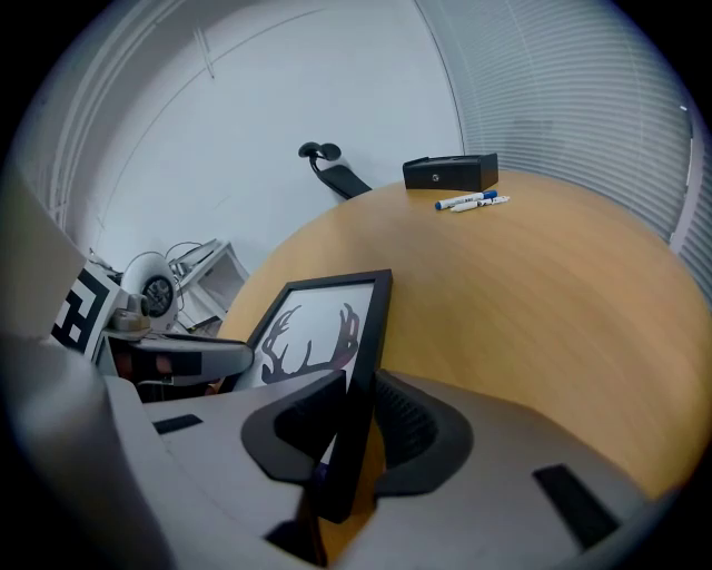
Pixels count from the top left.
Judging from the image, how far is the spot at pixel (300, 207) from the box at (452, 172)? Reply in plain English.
Roughly 1251 mm in a straight line.
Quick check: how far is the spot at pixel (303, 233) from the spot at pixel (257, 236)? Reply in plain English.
Straight line: 1232 mm.
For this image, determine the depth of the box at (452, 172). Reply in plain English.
Its depth is about 366 mm.
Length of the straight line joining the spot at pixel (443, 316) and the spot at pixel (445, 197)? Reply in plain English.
Close to 370 mm.
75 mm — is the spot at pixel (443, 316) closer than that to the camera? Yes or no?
No
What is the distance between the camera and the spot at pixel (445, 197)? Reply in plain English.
369 mm from the camera.
